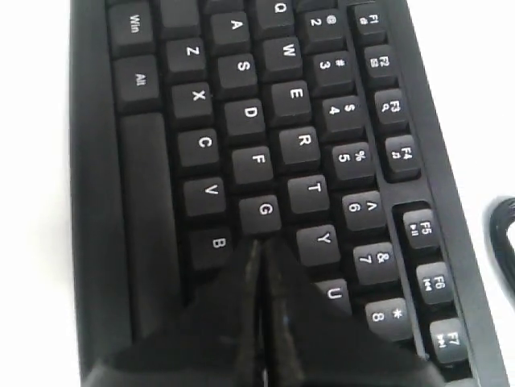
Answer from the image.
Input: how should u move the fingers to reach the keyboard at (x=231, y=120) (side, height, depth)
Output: left 0.011 metres, up 0.041 metres, forward 0.049 metres
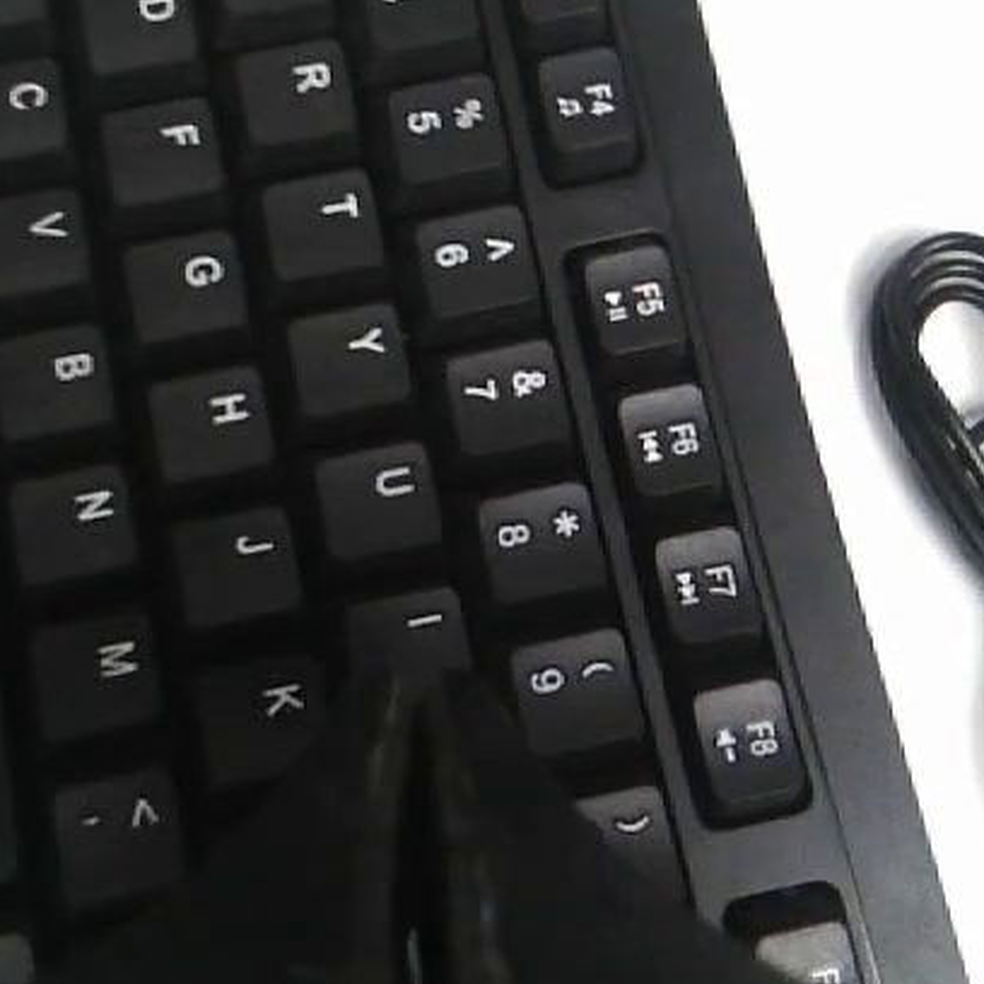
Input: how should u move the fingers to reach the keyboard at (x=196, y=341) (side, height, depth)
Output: left 0.028 metres, up 0.037 metres, forward 0.050 metres
